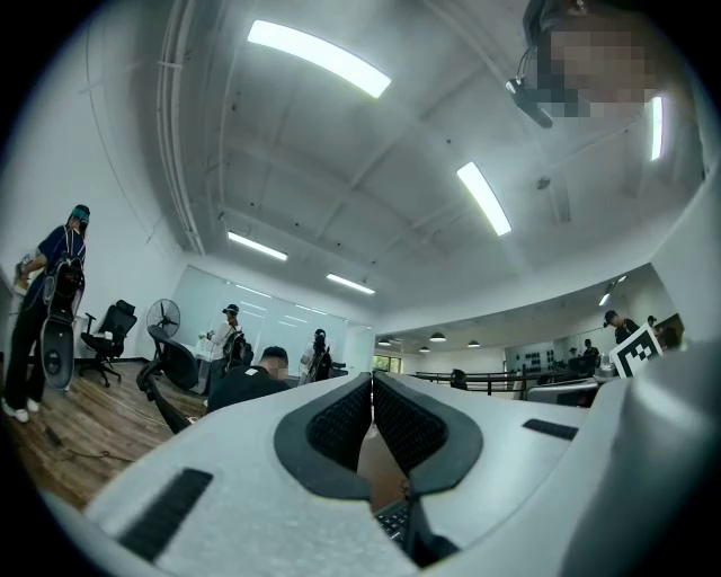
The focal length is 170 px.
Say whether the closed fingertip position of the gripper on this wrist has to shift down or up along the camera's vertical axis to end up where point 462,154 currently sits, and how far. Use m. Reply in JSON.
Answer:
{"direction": "up", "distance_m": 1.864}

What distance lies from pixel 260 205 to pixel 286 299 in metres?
2.211

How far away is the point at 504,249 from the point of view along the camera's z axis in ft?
9.138

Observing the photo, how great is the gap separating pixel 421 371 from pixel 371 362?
2699mm

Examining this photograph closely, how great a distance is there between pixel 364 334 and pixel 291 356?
2252 millimetres

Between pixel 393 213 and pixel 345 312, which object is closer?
pixel 393 213

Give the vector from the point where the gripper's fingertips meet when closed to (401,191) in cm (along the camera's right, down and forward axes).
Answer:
(57.8, -168.8, 246.1)

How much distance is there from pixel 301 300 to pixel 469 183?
4075 mm

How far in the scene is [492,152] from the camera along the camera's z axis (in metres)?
1.596

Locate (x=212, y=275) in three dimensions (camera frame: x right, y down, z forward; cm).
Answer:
(-350.0, -31.3, 309.7)

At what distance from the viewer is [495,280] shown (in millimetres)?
2811

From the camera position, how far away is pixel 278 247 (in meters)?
3.988

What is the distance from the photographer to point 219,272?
320.1cm

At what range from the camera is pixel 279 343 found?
3556 mm

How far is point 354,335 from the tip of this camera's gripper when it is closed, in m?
5.014

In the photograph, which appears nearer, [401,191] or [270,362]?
[270,362]

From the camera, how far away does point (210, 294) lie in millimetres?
2968

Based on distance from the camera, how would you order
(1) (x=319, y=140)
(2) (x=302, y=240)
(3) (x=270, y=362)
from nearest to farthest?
1. (3) (x=270, y=362)
2. (1) (x=319, y=140)
3. (2) (x=302, y=240)

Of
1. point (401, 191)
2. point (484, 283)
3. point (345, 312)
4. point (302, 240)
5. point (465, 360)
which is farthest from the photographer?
point (465, 360)

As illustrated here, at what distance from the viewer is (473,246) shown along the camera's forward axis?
10.979ft

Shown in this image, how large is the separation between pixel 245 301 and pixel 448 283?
4657 mm

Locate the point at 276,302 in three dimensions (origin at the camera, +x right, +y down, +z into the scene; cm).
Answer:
(-215.2, 32.0, 380.8)

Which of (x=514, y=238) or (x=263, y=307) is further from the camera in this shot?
(x=263, y=307)

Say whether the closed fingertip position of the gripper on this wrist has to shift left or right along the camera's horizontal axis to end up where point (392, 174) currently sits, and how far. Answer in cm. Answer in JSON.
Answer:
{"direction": "right", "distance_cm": 39.6}

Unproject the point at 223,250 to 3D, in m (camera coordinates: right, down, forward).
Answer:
(-3.451, -0.935, 3.369)

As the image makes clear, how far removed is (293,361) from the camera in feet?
11.742

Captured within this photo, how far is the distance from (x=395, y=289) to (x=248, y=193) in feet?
14.511
